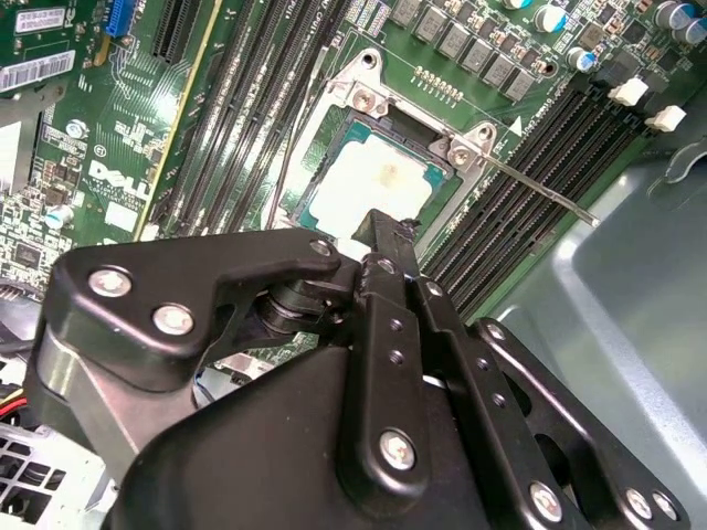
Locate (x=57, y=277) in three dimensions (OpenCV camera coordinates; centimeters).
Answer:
(-4.4, 0.2, 6.5)

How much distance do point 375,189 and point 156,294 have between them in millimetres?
128

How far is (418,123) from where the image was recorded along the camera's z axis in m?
0.176

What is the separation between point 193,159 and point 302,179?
0.046 metres

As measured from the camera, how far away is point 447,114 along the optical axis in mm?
176

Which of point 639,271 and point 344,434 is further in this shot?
point 639,271

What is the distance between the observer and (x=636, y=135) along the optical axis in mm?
176

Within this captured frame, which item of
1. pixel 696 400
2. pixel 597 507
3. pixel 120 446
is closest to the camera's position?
pixel 120 446

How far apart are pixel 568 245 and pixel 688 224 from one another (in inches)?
2.08

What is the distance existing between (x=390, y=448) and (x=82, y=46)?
158mm

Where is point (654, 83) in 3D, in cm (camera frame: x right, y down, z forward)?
(11.4, -6.8, 16.3)

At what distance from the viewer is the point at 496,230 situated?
0.201 metres

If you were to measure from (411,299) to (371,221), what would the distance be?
1.76 inches

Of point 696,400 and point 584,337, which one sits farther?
point 584,337

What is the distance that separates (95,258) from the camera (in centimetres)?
7.1

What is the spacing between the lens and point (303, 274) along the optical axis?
0.103 m

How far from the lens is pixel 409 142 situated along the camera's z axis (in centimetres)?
17.9

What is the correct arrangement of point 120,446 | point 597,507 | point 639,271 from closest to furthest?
point 120,446 → point 597,507 → point 639,271

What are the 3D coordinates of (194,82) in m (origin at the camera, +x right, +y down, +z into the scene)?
(-0.052, -0.060, 0.144)

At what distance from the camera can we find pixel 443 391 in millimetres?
93

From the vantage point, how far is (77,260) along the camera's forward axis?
0.069m

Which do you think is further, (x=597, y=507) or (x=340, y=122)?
(x=340, y=122)

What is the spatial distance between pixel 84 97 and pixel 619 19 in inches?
8.15
